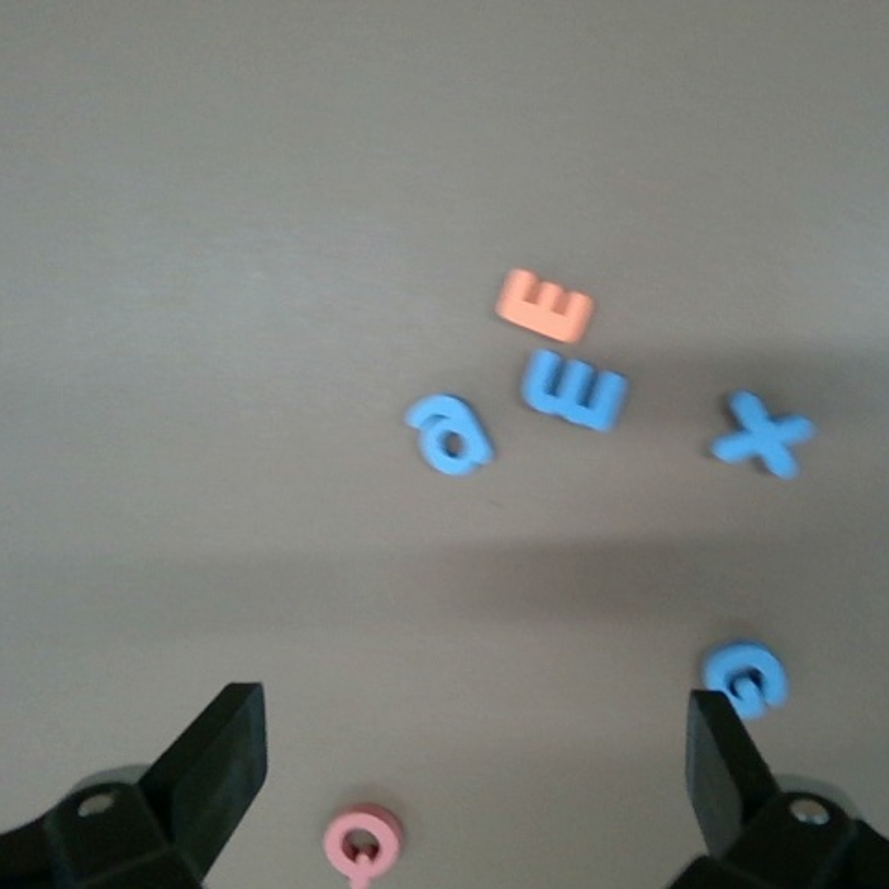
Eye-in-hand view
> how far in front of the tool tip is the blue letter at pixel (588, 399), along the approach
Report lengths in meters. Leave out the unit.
0.137
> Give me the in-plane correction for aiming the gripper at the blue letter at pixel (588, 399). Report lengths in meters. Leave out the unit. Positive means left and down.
(-0.037, -0.072)
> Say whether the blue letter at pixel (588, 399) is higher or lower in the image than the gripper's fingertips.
higher
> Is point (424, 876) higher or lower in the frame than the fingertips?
lower
